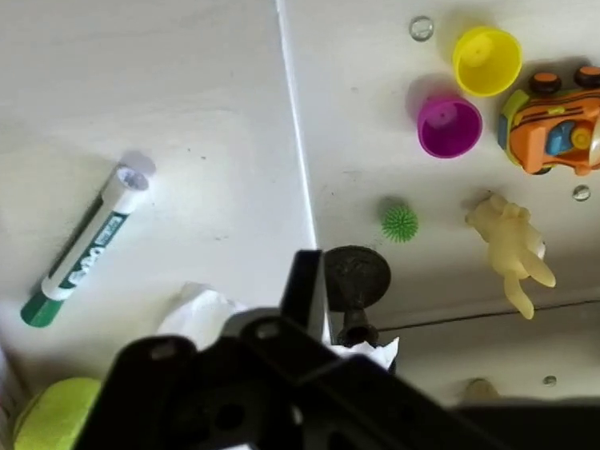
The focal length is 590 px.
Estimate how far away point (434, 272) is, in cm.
66.9
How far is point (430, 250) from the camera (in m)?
0.650
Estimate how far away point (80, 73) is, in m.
0.293
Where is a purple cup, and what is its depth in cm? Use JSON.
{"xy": [450, 127], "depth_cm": 54.7}
